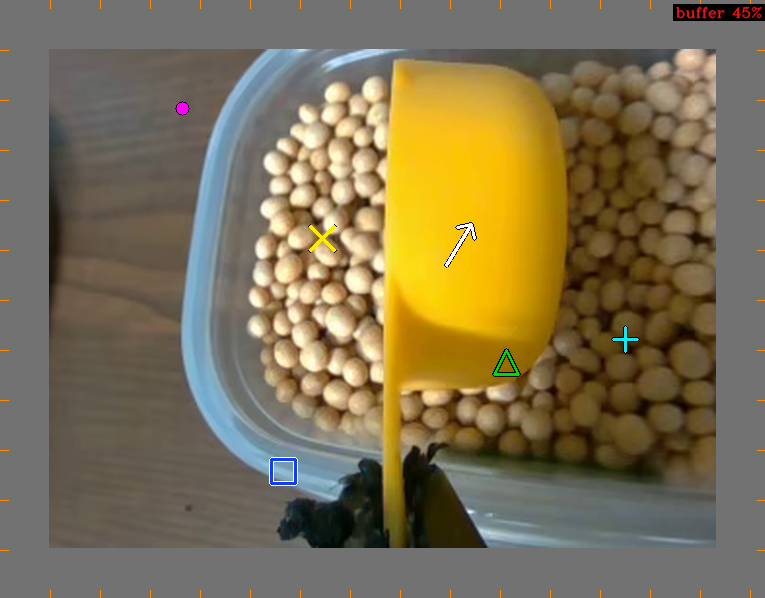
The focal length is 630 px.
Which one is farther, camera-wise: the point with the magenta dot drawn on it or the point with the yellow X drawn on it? point with the magenta dot drawn on it
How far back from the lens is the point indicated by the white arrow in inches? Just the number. 3.9
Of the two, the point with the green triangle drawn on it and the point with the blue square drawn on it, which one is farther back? point with the blue square drawn on it
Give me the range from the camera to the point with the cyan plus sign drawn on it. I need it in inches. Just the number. 5.4
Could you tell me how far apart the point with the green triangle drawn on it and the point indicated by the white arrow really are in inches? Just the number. 1.0
